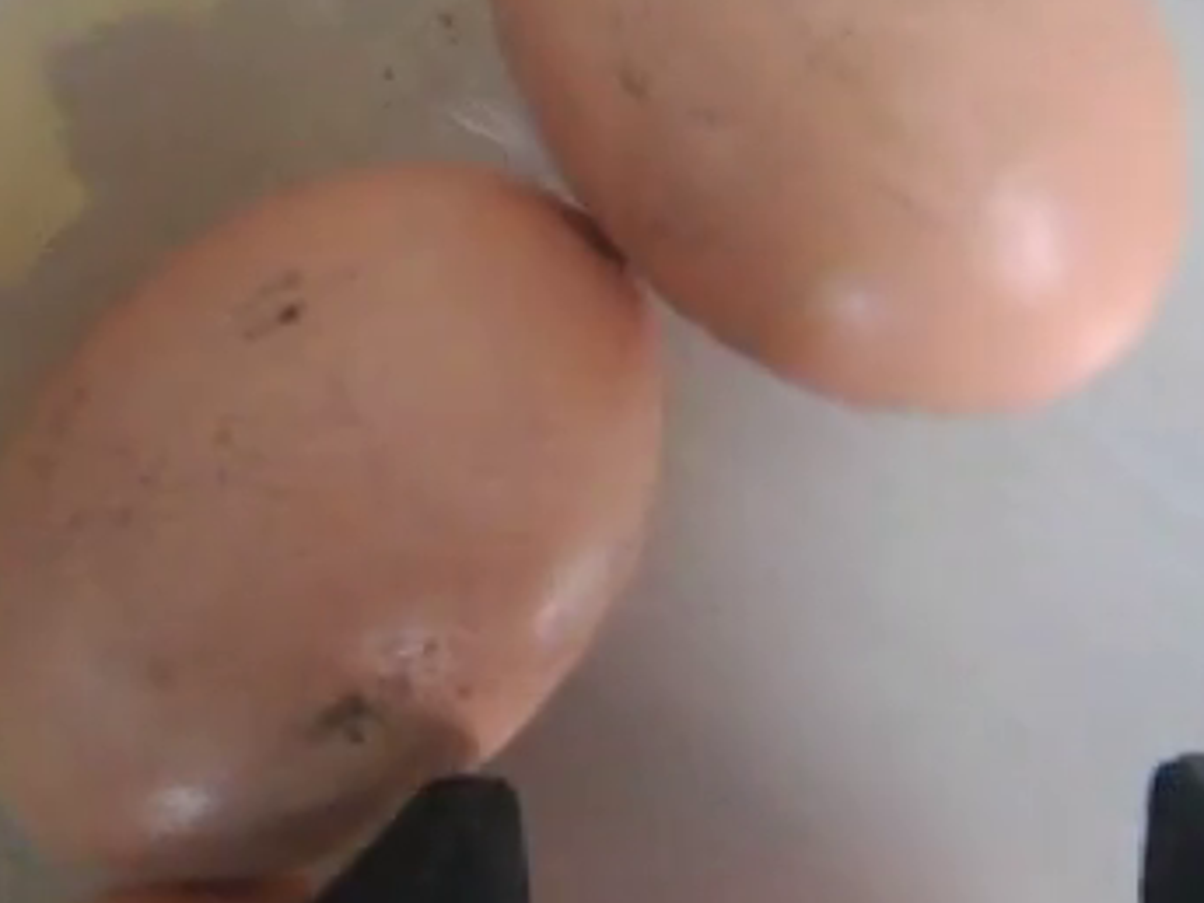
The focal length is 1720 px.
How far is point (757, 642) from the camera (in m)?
0.154
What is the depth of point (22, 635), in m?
0.117
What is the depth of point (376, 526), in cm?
11.4
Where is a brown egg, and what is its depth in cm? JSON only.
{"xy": [306, 533], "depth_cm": 11.4}
